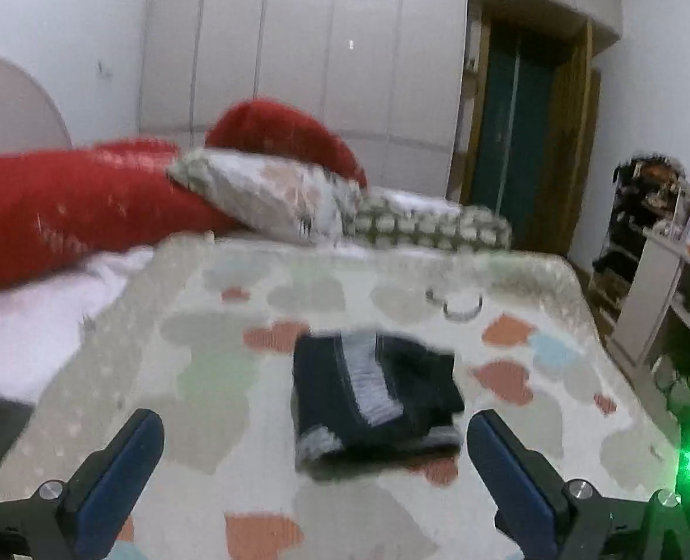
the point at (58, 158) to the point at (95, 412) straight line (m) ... 0.597
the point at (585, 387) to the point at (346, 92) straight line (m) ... 2.054
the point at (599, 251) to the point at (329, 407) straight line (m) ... 2.689
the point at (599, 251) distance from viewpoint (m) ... 2.169
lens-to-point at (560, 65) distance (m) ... 2.313
